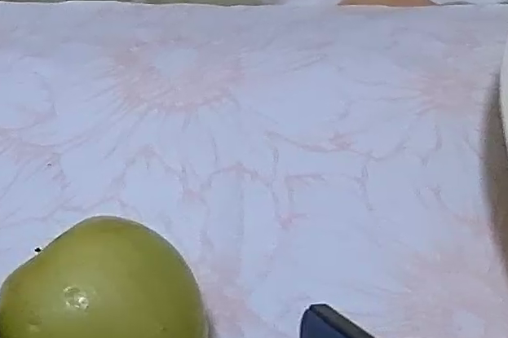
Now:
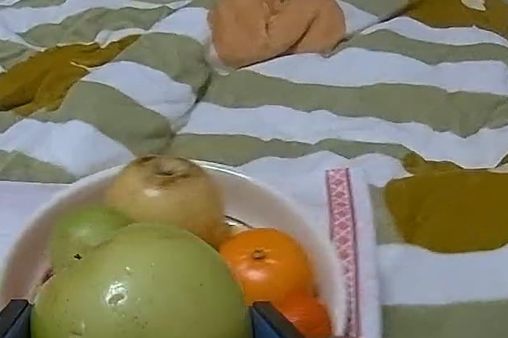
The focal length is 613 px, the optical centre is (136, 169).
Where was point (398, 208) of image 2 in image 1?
out of view
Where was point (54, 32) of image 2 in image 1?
out of view
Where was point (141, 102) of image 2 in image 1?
out of view
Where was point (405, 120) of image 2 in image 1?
out of view
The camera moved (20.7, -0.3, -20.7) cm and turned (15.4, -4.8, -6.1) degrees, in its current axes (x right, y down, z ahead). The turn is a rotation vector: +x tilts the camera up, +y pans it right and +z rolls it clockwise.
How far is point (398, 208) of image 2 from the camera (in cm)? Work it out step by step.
Same point in image 1: out of view, so can't triangulate
Depth by eye ~ 54.6 cm
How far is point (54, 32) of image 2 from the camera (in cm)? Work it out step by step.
Same point in image 1: out of view, so can't triangulate
Depth by eye ~ 95.0 cm
